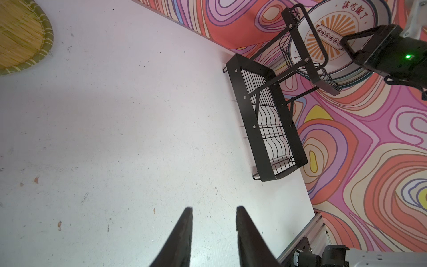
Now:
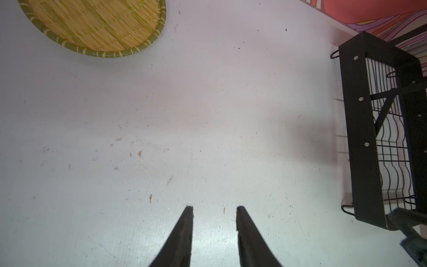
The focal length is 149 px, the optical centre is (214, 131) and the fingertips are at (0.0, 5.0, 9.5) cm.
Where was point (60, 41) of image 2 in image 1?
out of view
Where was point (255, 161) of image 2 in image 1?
[177, 158]
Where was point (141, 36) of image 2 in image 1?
[21, 55]
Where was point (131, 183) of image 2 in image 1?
[27, 216]
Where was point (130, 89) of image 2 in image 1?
[11, 112]
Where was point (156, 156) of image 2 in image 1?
[61, 177]
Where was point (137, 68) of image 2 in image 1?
[19, 89]
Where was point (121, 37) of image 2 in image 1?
out of view
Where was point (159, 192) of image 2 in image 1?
[71, 215]
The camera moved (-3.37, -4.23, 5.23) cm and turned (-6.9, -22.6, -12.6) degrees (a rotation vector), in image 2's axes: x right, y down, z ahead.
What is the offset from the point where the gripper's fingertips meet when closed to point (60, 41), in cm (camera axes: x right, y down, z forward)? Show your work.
Same point in image 1: out of view, so can't triangulate
Depth ≈ 18.7 cm
Right of the camera ≈ -19.4 cm
Down from the camera ≈ -10.5 cm
From the fingertips = (right, down, depth) - fingertips = (-19.4, -10.5, 18.7) - (0.0, 5.0, 9.5) = (-19.4, -15.5, 9.2) cm
Between the fingers? no
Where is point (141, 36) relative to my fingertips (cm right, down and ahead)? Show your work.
Same point in image 1: (21, 55)
Lens distortion: small
Without the rotation = (21, 55) rotated by (6.9, 22.6, 12.6) degrees = (137, 32)
Disparity in x = 137 - 141 = -4 px, too small to triangulate
Depth ≈ 22.9 cm
Right of the camera ≈ -11.1 cm
Down from the camera ≈ -13.6 cm
From the fingertips = (right, down, depth) - fingertips = (-11.1, -13.6, 22.9) - (0.0, 5.0, 9.5) = (-11.1, -18.6, 13.4) cm
Between the fingers? no
